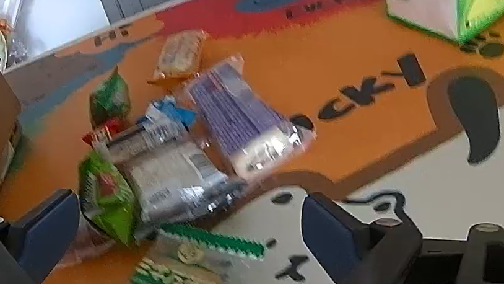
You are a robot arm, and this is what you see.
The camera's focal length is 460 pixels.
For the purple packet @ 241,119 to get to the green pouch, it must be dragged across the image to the left.
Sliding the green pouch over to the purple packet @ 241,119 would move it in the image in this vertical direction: up.
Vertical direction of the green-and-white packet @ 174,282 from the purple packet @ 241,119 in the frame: down
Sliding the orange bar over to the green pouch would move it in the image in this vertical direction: down.
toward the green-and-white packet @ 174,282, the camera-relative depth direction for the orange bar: closer
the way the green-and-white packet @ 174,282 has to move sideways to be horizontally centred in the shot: right.
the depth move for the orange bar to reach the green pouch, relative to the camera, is closer
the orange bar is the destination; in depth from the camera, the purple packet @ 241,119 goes farther
